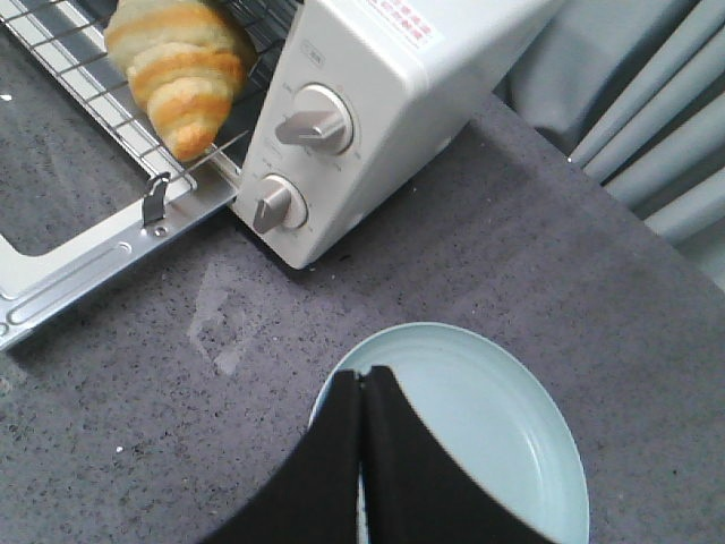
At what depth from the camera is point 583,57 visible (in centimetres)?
56.1

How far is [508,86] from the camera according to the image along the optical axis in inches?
25.01

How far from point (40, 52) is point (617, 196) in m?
0.55

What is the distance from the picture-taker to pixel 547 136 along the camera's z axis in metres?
0.63

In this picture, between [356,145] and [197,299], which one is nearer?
[356,145]

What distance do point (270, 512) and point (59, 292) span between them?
28.1 cm

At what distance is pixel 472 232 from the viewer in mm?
494

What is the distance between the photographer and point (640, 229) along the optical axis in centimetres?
58.8

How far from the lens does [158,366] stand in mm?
336

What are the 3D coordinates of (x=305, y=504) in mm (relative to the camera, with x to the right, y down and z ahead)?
(-8, 30, 68)

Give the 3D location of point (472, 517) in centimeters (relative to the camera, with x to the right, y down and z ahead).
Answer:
(1.2, 3.0, 6.4)

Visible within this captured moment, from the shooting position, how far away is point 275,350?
0.37 m

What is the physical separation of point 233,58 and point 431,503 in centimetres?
30.8

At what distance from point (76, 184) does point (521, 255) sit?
14.22 inches

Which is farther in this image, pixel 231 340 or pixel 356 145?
pixel 231 340

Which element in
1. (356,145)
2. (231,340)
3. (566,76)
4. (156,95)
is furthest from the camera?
(566,76)

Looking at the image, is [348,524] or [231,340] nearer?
[348,524]

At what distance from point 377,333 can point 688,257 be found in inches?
16.81

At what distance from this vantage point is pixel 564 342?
1.543 feet

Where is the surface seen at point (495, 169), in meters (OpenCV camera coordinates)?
(0.127, -0.090, 0.548)

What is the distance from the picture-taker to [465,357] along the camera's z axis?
410mm

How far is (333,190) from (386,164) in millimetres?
34

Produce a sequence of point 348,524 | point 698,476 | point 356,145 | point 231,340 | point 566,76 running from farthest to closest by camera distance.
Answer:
point 566,76 > point 698,476 > point 231,340 > point 356,145 > point 348,524
